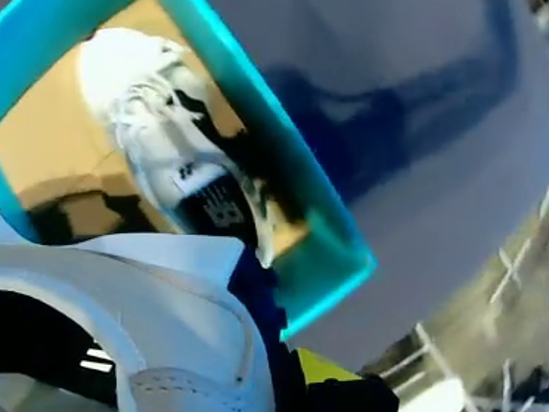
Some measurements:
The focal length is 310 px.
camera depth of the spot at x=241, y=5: 12 inches
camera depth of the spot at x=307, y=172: 9 inches
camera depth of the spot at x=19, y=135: 11 inches
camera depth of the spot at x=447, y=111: 15 inches
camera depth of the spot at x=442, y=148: 15 inches
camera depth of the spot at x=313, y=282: 10 inches
